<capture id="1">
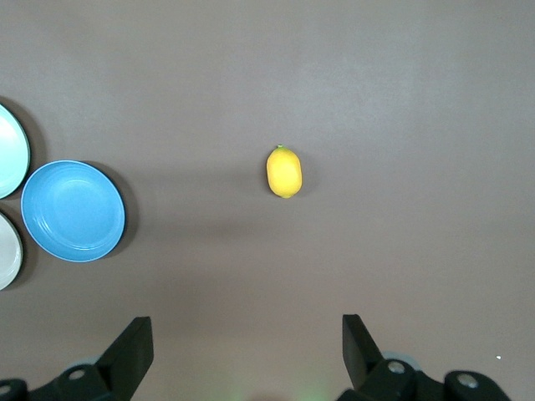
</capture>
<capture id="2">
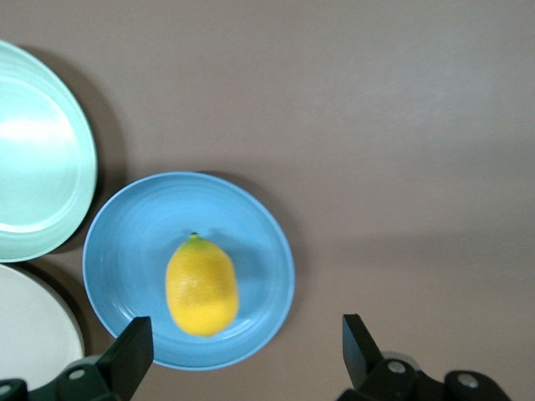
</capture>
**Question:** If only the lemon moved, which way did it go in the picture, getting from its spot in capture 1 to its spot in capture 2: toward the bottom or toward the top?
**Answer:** Toward the bottom.

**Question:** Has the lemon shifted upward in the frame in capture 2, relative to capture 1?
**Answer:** No.

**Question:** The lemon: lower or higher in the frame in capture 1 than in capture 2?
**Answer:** Higher.

